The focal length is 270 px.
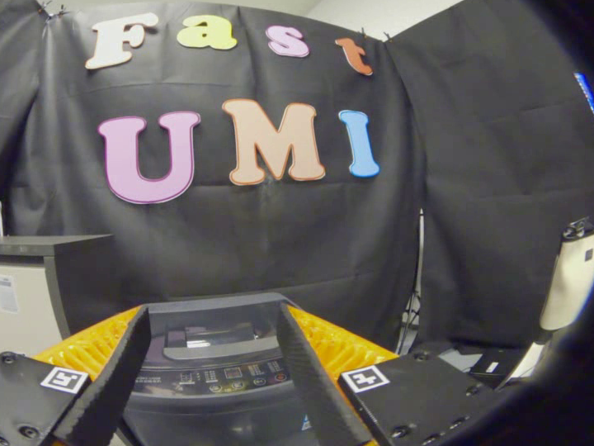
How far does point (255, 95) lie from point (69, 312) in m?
0.80

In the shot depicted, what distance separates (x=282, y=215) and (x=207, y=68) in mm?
574

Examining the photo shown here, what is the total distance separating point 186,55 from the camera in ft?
2.12

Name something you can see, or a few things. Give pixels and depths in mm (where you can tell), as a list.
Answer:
- dark grey top-loading washing machine [215,426]
- tinted lid [209,334]: 416 mm

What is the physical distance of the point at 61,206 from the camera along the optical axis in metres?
0.46

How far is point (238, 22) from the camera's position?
753mm

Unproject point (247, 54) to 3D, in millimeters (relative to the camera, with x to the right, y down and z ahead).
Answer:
(-126, -658, 751)

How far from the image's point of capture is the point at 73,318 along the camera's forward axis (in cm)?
20.4

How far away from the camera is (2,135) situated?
32.1 cm

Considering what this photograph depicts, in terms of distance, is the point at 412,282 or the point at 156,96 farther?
the point at 412,282

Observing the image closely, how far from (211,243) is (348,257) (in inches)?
17.97

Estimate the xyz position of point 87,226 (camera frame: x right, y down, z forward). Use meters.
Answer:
(-0.496, 0.019, 0.507)

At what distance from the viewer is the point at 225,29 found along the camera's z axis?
2.377 feet

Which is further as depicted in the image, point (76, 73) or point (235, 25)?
point (235, 25)

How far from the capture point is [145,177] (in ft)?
1.93

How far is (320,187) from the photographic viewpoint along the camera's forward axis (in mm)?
843

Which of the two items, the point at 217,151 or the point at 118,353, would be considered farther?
the point at 217,151

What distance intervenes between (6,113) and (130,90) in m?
0.38
